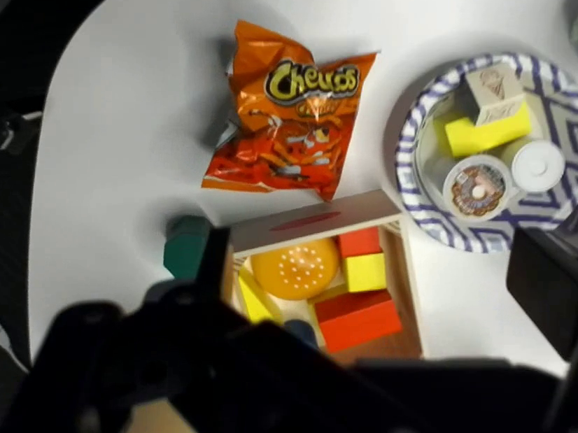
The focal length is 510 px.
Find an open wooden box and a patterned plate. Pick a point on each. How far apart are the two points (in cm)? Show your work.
Open wooden box: pixel (311, 220), depth ≈ 38.7 cm
Patterned plate: pixel (573, 151), depth ≈ 40.1 cm
Gap in the image plane ≈ 21.2 cm
Depth gap = 40.1 − 38.7 = 1.4 cm
Straight-line distance = √(gap in the image plane² + depth gap²) = √(21.2² + 1.4²) = 21.2 cm
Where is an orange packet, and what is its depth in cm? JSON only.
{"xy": [297, 117], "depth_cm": 35.7}
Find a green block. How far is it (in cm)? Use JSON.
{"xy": [185, 245], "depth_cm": 38.3}
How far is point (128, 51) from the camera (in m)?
0.38
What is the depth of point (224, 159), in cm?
36.2
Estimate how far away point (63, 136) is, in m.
0.39
